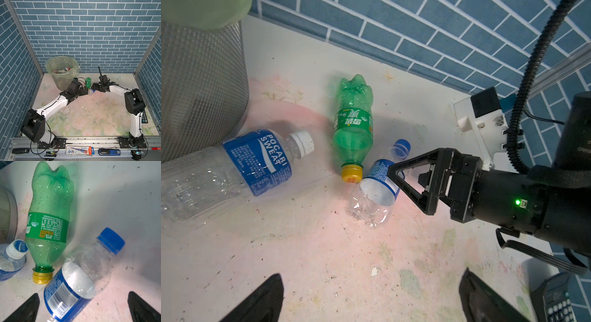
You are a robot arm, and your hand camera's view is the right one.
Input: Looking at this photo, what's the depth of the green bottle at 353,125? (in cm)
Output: Somewhere near 26.0cm.
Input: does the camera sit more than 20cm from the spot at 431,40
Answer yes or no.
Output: yes
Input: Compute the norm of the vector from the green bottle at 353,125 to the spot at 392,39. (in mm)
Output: roughly 282mm
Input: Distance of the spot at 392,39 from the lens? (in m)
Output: Around 0.435m.
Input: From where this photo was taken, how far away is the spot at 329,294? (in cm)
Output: That's 22.2cm.
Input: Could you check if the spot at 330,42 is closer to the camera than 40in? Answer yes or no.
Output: yes
